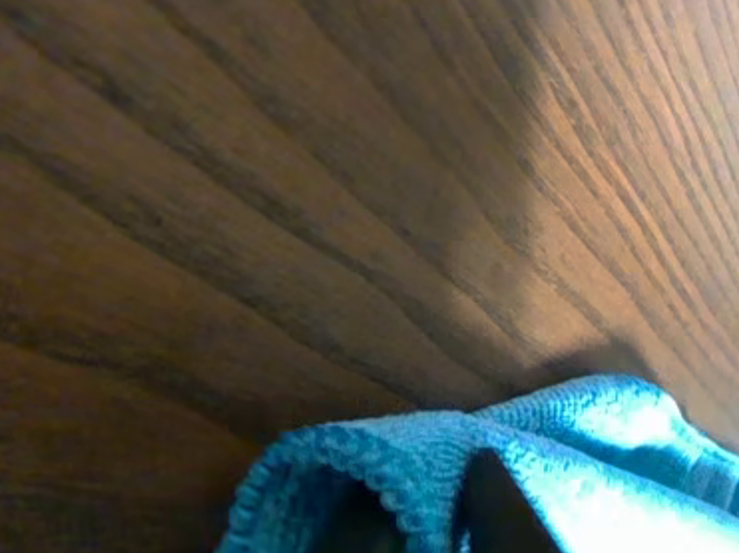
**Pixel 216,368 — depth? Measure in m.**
approximately 0.084 m

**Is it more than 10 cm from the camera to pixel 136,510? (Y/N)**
N

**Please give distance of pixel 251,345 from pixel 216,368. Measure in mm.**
approximately 5 mm

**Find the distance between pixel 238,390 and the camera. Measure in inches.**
approximately 3.5 in

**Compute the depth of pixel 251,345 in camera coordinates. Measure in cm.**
approximately 8.7 cm

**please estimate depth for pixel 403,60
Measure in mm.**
approximately 89 mm

